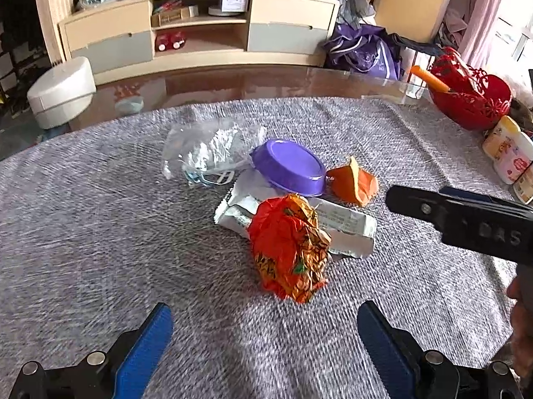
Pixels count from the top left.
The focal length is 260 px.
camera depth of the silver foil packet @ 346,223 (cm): 21
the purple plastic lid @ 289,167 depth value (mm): 207
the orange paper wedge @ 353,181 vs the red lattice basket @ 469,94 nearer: orange paper wedge
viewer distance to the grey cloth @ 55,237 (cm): 18
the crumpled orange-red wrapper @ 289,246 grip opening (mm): 53
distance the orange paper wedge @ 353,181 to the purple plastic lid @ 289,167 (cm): 6
